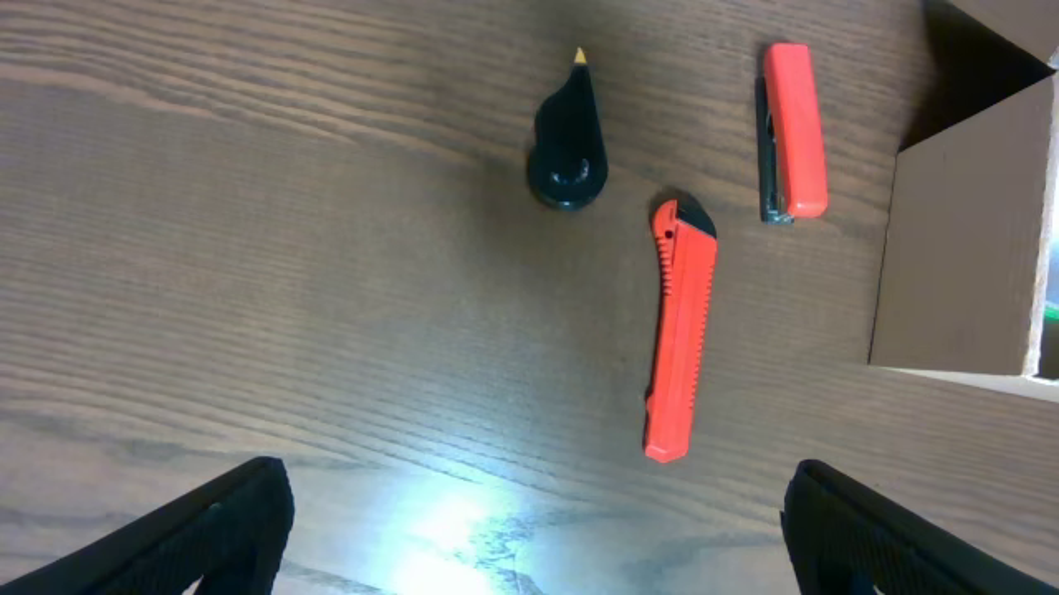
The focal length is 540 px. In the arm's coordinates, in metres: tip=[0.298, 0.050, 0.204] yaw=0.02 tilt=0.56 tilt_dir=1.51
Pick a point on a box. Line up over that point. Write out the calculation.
Box: pixel (965, 333)
Going straight down, the gripper lands at: (513, 396)
Error right in the picture: about 0.218 m
Error up in the picture: about 0.036 m
Picture right, in the arm's axes = (cos(yaw), sin(yaw)) = (cos(0.02), sin(0.02)) = (1.000, 0.020)
Picture up, in the arm's axes = (-sin(yaw), cos(yaw)) = (-0.020, 1.000)
Move = error right * picture right + error up * picture up = 0.218 * (1.000, 0.020) + 0.036 * (-0.020, 1.000) = (0.217, 0.040) m
Target = tip + move = (0.298, 0.050) + (0.217, 0.040) = (0.515, 0.090) m
Length of the move = sqrt(0.217^2 + 0.040^2) = 0.221 m
Already lined up (within 0.02 m)? 0.221 >= 0.02, so no
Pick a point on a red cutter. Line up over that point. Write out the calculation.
Red cutter: pixel (682, 225)
Going straight down, the gripper lands at: (513, 396)
Error right in the picture: about 0.095 m
Error up in the picture: about 0.098 m
Picture right, in the arm's axes = (cos(yaw), sin(yaw)) = (cos(0.02), sin(0.02)) = (1.000, 0.020)
Picture up, in the arm's axes = (-sin(yaw), cos(yaw)) = (-0.020, 1.000)
Move = error right * picture right + error up * picture up = 0.095 * (1.000, 0.020) + 0.098 * (-0.020, 1.000) = (0.093, 0.100) m
Target = tip + move = (0.298, 0.050) + (0.093, 0.100) = (0.391, 0.150) m
Length of the move = sqrt(0.093^2 + 0.100^2) = 0.137 m
Already lined up (within 0.02 m)? 0.137 >= 0.02, so no
